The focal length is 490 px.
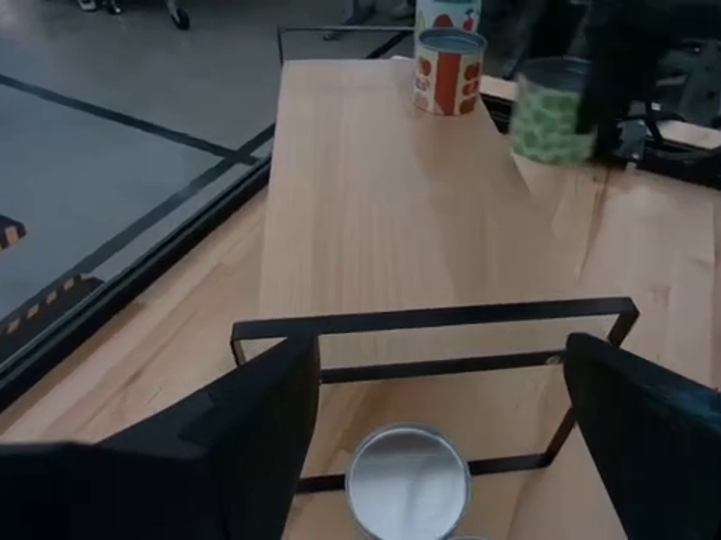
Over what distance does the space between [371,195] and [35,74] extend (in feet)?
10.63

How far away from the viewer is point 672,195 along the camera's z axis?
0.61 meters

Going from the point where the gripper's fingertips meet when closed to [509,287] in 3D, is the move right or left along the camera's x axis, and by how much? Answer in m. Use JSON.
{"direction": "right", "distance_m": 0.072}

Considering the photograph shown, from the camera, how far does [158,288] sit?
50.0cm

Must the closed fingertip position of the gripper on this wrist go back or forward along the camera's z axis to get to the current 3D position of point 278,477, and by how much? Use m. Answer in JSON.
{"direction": "back", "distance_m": 0.026}

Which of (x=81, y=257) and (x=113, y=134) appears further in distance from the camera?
(x=113, y=134)

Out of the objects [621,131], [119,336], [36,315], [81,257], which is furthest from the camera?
[81,257]

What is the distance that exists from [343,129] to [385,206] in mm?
116

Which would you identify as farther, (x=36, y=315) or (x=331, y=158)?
(x=36, y=315)

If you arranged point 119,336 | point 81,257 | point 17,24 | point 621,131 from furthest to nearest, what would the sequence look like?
point 17,24
point 81,257
point 621,131
point 119,336

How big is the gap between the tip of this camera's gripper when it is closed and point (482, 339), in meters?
0.16

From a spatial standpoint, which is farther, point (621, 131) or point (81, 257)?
point (81, 257)

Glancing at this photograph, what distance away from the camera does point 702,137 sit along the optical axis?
71.2cm

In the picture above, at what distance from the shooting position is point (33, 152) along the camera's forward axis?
2.30 m

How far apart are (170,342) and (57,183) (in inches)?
79.99

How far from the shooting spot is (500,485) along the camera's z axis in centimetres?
35.1

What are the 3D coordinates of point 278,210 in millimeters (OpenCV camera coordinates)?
(-57, -42, 351)

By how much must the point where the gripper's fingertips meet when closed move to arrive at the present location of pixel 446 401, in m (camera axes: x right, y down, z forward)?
(0.052, 0.090, 0.295)

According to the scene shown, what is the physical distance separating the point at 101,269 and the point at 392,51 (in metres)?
2.30

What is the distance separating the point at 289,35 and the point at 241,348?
3522mm

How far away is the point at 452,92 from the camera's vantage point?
0.43 metres

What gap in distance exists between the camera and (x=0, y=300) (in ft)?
5.43

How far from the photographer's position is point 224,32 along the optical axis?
3363mm

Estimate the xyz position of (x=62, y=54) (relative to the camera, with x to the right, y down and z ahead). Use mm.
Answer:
(-1751, -1276, 3050)

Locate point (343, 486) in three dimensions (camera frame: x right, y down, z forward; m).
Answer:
(-0.012, 0.158, 0.355)

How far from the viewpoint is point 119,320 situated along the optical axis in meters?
0.47

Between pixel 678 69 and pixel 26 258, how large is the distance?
321.4 centimetres
